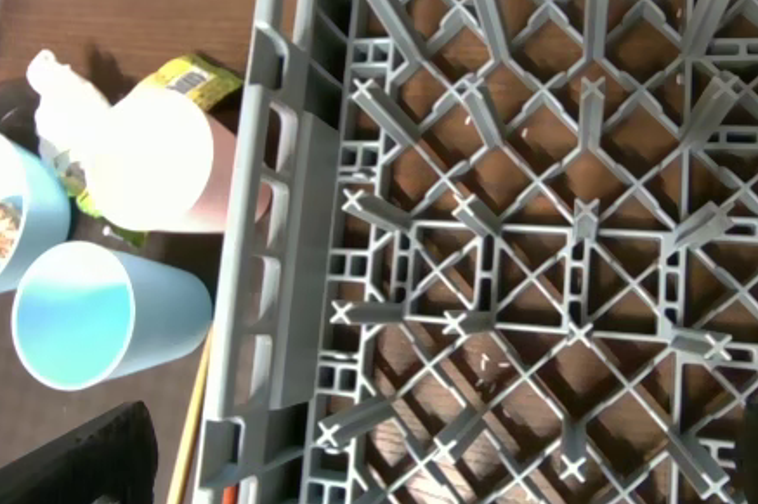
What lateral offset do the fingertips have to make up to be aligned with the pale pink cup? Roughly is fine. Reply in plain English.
Close to 6 inches left.
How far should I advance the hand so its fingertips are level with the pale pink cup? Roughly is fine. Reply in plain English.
Roughly 8 inches ahead of the tips.
